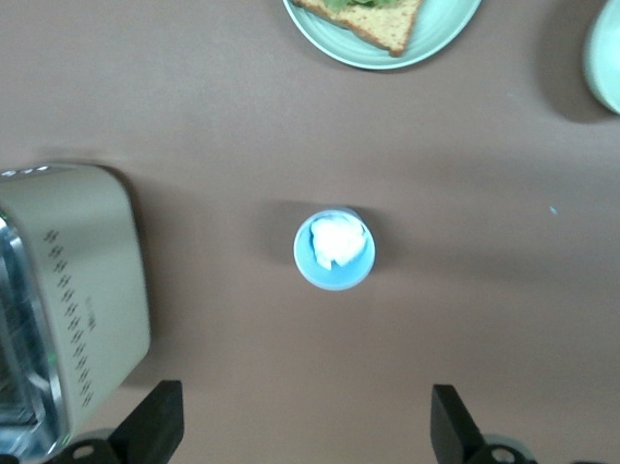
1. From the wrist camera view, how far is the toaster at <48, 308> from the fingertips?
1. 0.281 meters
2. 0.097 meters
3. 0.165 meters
1
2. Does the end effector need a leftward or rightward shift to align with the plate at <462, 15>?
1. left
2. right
2
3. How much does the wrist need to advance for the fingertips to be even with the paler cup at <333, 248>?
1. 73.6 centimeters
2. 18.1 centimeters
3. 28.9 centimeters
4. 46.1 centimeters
3
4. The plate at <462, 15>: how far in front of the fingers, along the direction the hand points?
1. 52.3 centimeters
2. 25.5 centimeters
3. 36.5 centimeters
2
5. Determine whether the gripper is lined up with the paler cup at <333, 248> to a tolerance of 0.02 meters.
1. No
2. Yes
1
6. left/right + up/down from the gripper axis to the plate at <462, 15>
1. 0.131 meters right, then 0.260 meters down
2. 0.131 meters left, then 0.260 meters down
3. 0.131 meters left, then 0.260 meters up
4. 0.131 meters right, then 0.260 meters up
4
